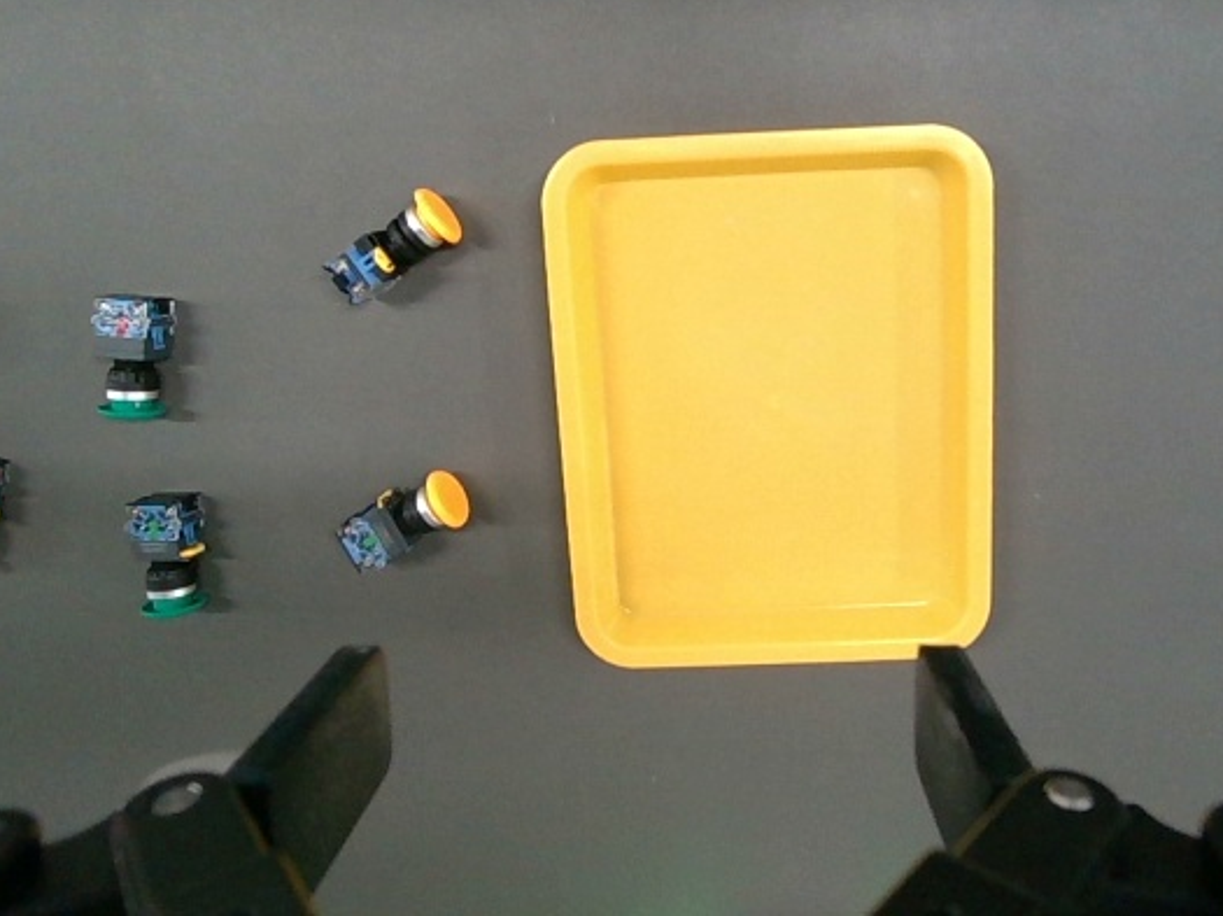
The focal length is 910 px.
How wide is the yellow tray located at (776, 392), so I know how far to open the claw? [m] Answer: Just about 0.270 m.
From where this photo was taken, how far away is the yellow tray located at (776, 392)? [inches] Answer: The yellow tray located at (776, 392) sits about 22.8 in away.
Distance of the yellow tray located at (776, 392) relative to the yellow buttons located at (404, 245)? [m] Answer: It's about 0.248 m.
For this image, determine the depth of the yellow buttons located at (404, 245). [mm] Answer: Maybe 545 mm.
